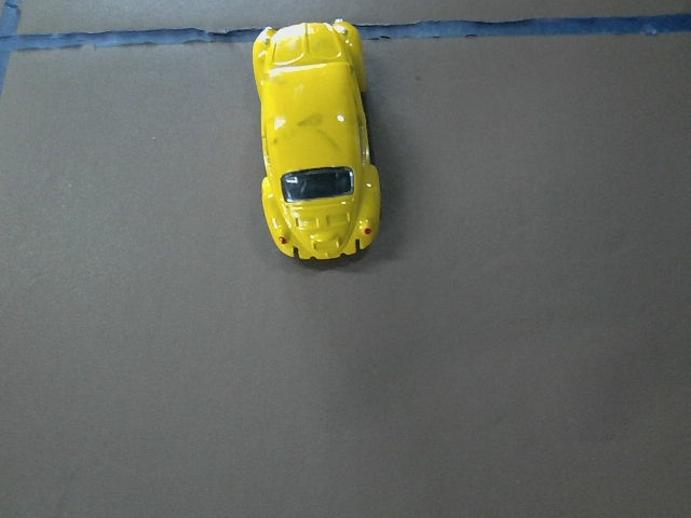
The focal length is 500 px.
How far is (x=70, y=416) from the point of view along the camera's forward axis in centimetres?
19.3

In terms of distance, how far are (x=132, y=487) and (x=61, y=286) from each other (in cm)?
8.7

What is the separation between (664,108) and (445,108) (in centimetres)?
9.6

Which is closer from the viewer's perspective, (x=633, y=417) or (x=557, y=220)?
(x=633, y=417)

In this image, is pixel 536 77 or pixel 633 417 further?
pixel 536 77

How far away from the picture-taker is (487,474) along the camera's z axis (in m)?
0.181

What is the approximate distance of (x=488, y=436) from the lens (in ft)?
0.605

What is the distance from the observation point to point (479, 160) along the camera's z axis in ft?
0.713

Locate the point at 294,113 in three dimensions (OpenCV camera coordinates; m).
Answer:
(-0.020, -0.058, 0.196)

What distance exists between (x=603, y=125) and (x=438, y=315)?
113mm

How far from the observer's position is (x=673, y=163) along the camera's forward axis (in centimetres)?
21.3

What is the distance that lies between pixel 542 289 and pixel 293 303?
9.9cm

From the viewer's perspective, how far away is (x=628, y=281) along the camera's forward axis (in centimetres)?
19.9

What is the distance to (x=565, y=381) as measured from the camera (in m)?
0.189

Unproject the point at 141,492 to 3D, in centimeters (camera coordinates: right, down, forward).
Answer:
(-7.5, 8.4, 18.3)

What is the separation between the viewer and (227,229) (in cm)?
21.3

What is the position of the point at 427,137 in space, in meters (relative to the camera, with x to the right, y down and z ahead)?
(0.036, -0.055, 0.221)

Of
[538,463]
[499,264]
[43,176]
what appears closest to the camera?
[538,463]

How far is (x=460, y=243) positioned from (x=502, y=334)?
0.040m

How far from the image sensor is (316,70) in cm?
20.1

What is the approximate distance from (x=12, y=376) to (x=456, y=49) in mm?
237

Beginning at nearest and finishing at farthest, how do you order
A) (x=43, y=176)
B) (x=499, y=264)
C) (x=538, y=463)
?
(x=538, y=463) → (x=499, y=264) → (x=43, y=176)

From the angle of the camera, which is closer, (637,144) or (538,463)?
(538,463)
